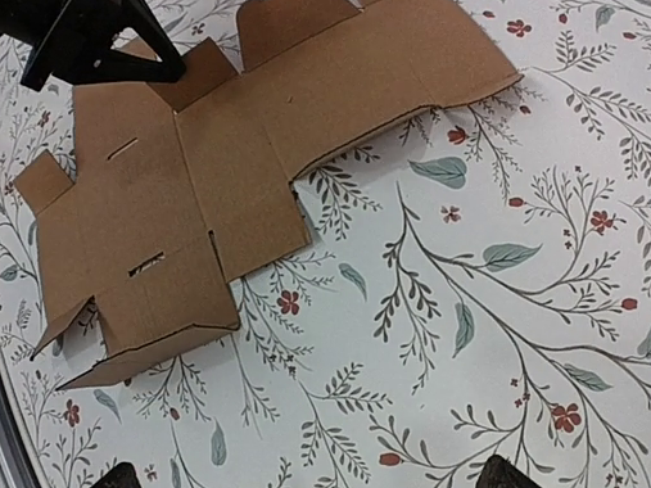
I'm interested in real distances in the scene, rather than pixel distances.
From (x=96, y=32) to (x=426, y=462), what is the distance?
28.3 centimetres

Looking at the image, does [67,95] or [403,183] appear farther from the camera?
[67,95]

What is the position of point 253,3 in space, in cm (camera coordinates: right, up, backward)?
(-5.1, 17.9, -28.9)

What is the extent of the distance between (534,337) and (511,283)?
1.21 inches

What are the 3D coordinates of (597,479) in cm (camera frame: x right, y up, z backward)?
(14.2, -11.8, -17.2)

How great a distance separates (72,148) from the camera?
0.335 meters

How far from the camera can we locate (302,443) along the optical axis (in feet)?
0.717

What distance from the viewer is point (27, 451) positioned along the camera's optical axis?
0.274 m

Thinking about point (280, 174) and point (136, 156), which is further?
point (136, 156)

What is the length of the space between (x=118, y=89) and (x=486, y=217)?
31.3 cm

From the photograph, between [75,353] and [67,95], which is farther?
[67,95]

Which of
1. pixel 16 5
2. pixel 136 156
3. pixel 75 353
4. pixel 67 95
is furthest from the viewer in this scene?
pixel 67 95

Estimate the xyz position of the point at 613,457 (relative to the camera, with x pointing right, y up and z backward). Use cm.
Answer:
(15.0, -10.7, -17.4)

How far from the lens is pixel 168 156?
29.6 centimetres

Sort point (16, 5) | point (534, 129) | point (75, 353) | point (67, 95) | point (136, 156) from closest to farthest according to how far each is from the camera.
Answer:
point (16, 5), point (534, 129), point (75, 353), point (136, 156), point (67, 95)

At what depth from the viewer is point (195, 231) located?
10.70 inches

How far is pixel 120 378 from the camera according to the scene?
0.251 m

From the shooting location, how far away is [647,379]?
0.589 ft

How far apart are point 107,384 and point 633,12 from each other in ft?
1.488

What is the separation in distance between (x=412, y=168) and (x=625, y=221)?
0.420 feet

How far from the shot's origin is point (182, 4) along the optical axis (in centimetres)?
35.1

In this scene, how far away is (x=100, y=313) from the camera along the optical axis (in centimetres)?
27.4

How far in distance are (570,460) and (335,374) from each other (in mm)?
135
